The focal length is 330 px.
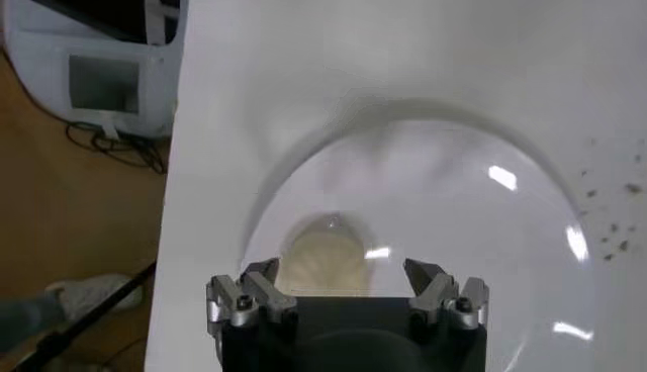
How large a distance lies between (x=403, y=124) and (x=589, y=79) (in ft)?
0.649

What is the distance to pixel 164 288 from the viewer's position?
1.021 ft

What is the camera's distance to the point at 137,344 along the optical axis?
1.052 metres

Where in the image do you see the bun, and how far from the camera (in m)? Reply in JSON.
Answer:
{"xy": [322, 255], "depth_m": 0.293}

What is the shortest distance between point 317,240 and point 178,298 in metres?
0.145

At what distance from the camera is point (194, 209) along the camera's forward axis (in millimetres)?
311

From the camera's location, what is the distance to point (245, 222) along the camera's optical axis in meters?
0.313

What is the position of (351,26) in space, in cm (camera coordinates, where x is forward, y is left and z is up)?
(31.2, -2.3, 15.2)

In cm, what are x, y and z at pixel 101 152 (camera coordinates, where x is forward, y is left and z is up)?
(93.0, 63.9, 10.0)

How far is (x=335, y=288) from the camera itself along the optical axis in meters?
0.286

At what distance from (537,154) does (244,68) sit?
0.964 ft

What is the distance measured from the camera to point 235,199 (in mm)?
312

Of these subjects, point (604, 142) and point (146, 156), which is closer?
point (604, 142)

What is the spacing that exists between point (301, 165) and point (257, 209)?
0.065m

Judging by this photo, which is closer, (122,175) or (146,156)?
(146,156)

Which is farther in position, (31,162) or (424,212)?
(31,162)

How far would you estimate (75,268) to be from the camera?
103.3cm

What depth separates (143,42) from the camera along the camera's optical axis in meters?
0.775
